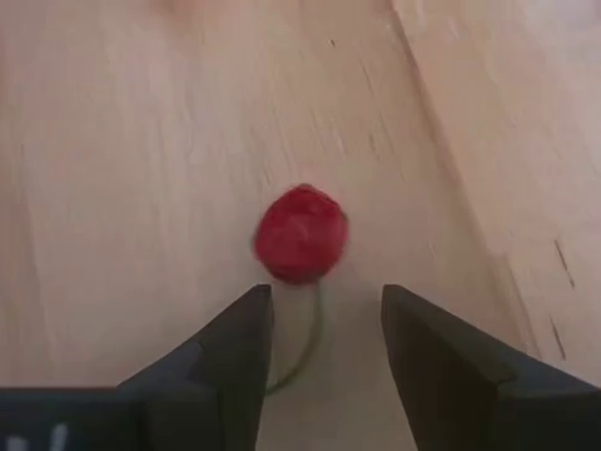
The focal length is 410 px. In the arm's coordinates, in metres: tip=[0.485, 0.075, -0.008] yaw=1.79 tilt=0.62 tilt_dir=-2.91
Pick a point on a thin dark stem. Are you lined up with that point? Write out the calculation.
Thin dark stem: pixel (309, 341)
Spot straight below the gripper: (332, 297)
Error right in the image: about -0.007 m
Error up in the image: about -0.012 m
Image right, in the arm's axes = (cos(yaw), sin(yaw)) = (cos(1.79), sin(1.79)) = (-0.217, 0.976)
Image up, in the arm's axes = (-sin(yaw), cos(yaw)) = (-0.976, -0.217)
Move = error right * image right + error up * image up = -0.007 * (-0.217, 0.976) + (-0.012) * (-0.976, -0.217) = (0.013, -0.004) m
Goal = tip + move = (0.485, 0.075) + (0.013, -0.004) = (0.498, 0.071) m
Distance to move = sqrt(0.013^2 + (-0.004)^2) = 0.014 m
Lined up (within 0.02 m)? 0.014 < 0.02, so yes
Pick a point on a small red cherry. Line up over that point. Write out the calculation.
Small red cherry: pixel (302, 234)
Spot straight below the gripper: (332, 297)
Error right in the image: about -0.008 m
Error up in the image: about 0.014 m
Image right, in the arm's axes = (cos(yaw), sin(yaw)) = (cos(1.79), sin(1.79)) = (-0.217, 0.976)
Image up, in the arm's axes = (-sin(yaw), cos(yaw)) = (-0.976, -0.217)
Move = error right * image right + error up * image up = -0.008 * (-0.217, 0.976) + 0.014 * (-0.976, -0.217) = (-0.012, -0.011) m
Goal = tip + move = (0.485, 0.075) + (-0.012, -0.011) = (0.473, 0.064) m
Distance to move = sqrt((-0.012)^2 + (-0.011)^2) = 0.016 m
Lined up before moving (within 0.02 m)? 0.016 < 0.02, so yes
